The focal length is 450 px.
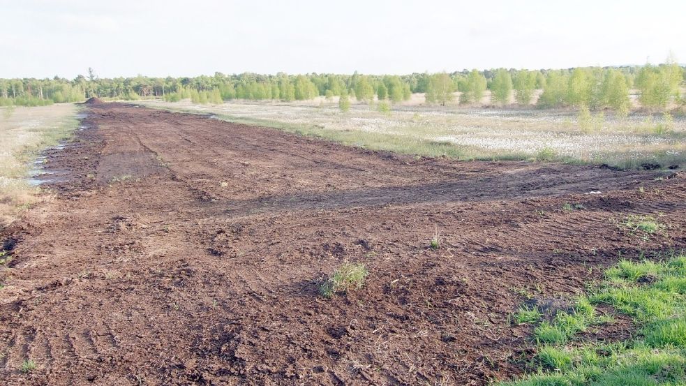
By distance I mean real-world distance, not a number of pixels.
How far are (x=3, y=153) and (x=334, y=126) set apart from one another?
20.0 metres

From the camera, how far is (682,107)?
39.0 meters

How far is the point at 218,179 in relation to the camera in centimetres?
1484

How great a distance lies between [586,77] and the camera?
5594cm

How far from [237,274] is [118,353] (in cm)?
213

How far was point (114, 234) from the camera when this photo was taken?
894cm

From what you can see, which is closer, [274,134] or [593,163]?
[593,163]

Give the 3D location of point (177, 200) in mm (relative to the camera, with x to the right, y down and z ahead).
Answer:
(-4431, 206, 11961)

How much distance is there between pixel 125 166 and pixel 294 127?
16.1 m

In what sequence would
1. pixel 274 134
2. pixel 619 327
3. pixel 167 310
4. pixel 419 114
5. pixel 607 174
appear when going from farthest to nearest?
pixel 419 114
pixel 274 134
pixel 607 174
pixel 167 310
pixel 619 327

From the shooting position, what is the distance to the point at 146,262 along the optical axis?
732 centimetres

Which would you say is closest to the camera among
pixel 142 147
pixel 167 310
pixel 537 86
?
pixel 167 310

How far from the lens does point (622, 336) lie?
4320 millimetres

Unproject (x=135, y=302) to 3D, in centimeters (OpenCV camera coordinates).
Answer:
(-272, 143, 584)

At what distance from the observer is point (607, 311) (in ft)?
15.8

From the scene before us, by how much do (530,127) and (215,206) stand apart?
87.1ft

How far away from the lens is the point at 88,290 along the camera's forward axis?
6.29 m

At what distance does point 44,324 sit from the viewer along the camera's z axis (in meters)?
5.36

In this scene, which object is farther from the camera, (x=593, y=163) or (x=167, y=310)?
(x=593, y=163)

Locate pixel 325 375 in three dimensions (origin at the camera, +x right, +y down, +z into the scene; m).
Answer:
(-0.16, 1.67, 4.09)

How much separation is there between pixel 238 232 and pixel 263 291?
3.04 metres

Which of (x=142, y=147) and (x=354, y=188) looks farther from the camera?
(x=142, y=147)

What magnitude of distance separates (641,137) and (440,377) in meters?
22.2
